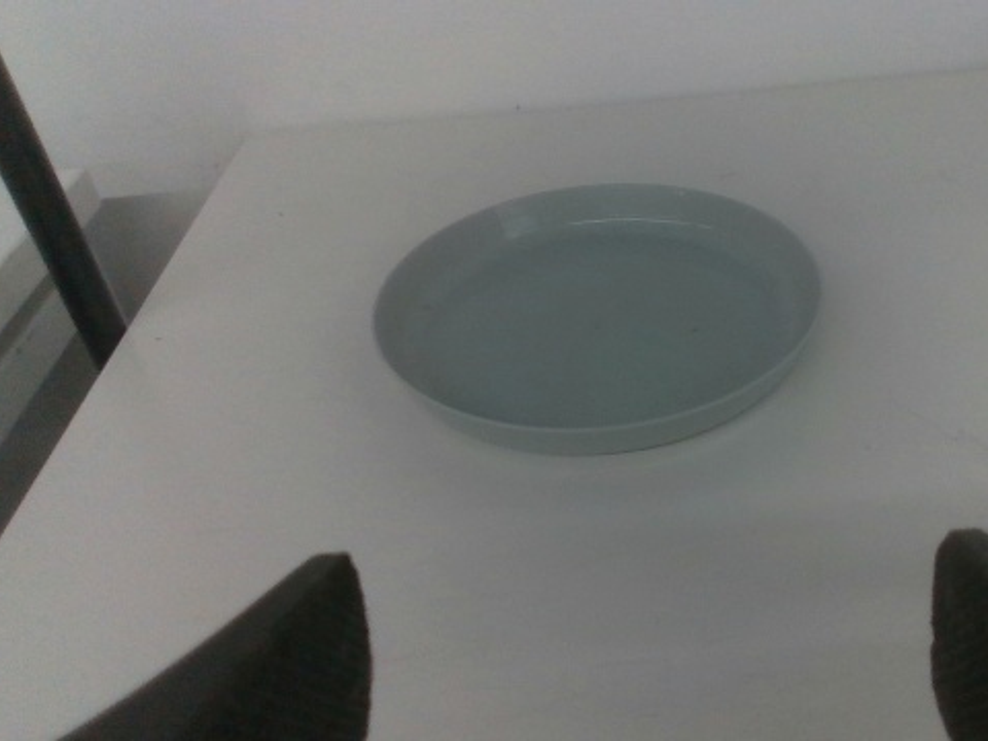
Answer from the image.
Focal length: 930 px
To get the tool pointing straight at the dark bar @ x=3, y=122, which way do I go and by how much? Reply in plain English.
Go 24.9 centimeters to the left and 3.2 centimeters up.
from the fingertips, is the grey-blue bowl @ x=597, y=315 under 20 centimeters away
No.
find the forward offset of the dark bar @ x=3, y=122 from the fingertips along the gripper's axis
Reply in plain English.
Roughly 27.7 centimeters.
